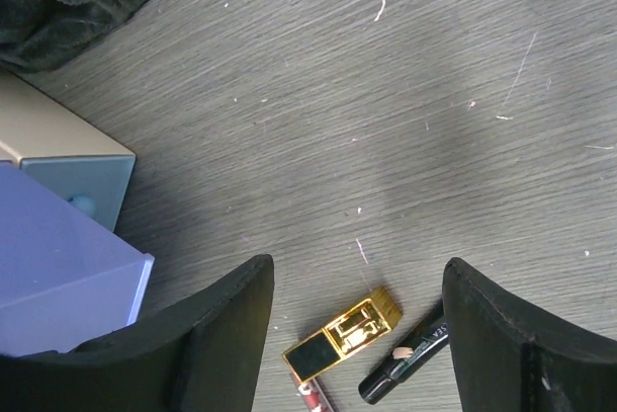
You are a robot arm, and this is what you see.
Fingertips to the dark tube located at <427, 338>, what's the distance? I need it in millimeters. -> 109 millimeters.
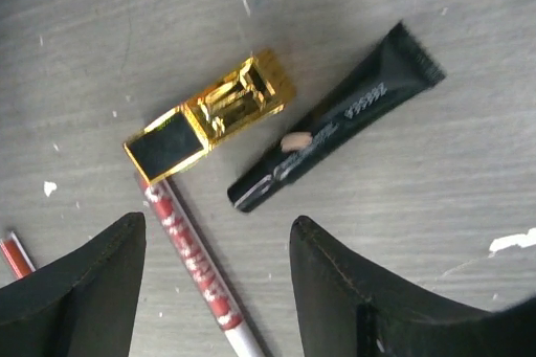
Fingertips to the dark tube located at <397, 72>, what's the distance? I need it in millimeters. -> 83 millimeters.
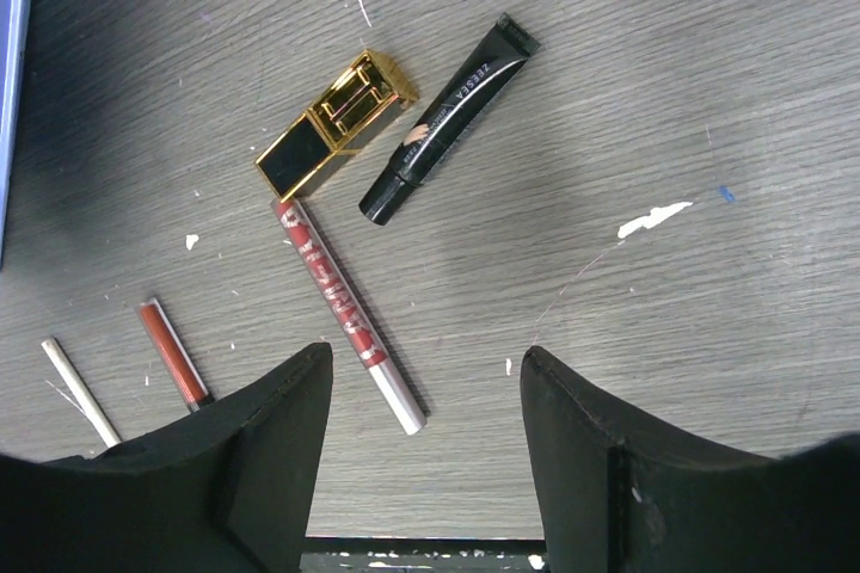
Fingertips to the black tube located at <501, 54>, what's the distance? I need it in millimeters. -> 119 millimeters.
